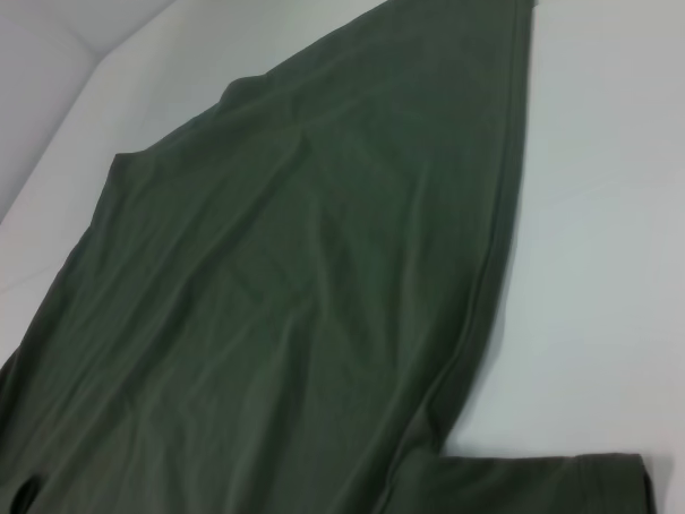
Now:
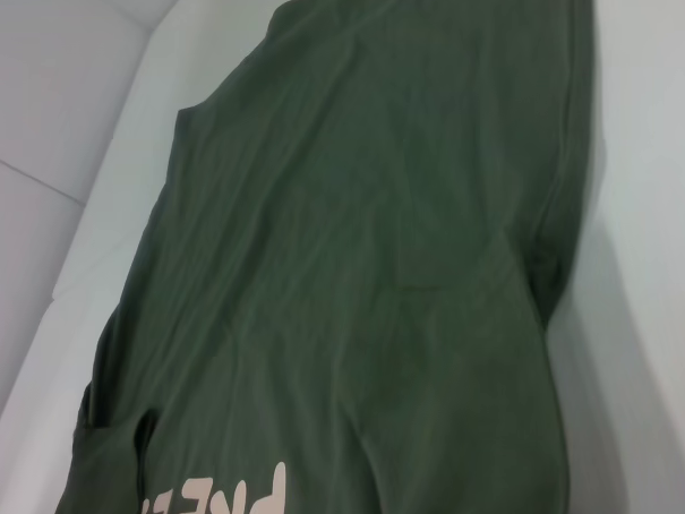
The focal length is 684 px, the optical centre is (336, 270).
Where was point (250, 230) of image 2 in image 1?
[170, 305]
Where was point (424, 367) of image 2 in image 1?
[320, 502]
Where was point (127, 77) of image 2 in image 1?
[68, 98]
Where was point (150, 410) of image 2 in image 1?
[33, 477]
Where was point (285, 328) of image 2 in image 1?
[189, 422]
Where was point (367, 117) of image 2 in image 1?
[303, 219]
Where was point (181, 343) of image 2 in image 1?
[78, 409]
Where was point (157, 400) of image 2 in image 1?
[43, 467]
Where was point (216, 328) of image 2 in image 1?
[118, 403]
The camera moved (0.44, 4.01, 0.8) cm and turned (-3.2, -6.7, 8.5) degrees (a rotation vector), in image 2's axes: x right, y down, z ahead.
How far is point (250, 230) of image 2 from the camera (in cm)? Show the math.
Same point in image 1: (170, 305)
Lens distortion: small
With the camera's turn undone = (170, 305) rotated by (3.2, 6.7, -8.5) degrees = (257, 284)
Disparity in y = 284 - 230 = 54 px
Pixels from centre = 284 - 270 = 14 px
Depth = (focal length × move down - pixels from centre × move ahead) / disparity = (684 × 4.01 - 14 × 0.8) / 54 = (2742.84 - 11.2) / 54 = 2731.64 / 54 = 50.6 cm
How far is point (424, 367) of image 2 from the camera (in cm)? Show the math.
Same point in image 1: (320, 502)
Lens distortion: small
With the camera's turn undone = (320, 502) rotated by (3.2, 6.7, -8.5) degrees = (431, 456)
Disparity in y = 456 - 367 = 89 px
Pixels from centre = 456 - 270 = 186 px
Depth = (focal length × move down - pixels from centre × move ahead) / disparity = (684 × 4.01 - 186 × 0.8) / 89 = (2742.84 - 148.8) / 89 = 2594.04 / 89 = 29.1 cm
